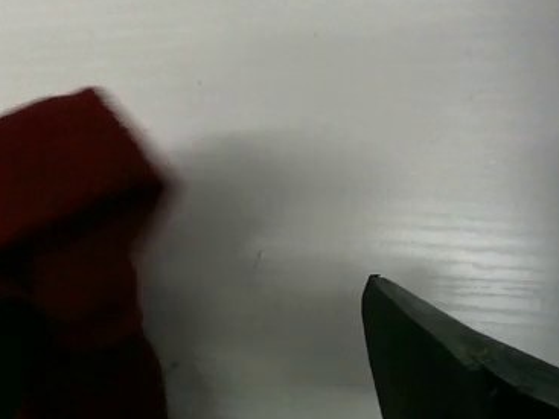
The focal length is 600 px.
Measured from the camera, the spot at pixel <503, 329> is 18.6cm away.
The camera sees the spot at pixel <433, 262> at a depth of 19.0cm.
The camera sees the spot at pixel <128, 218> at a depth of 13.9cm.
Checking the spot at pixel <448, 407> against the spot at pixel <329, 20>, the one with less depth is the spot at pixel <448, 407>.
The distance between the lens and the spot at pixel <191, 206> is 20.0cm.
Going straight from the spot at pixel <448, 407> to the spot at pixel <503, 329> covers 9.7cm.
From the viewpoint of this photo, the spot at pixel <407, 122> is 19.5cm away.
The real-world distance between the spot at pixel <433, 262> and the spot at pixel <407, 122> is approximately 4.4cm.
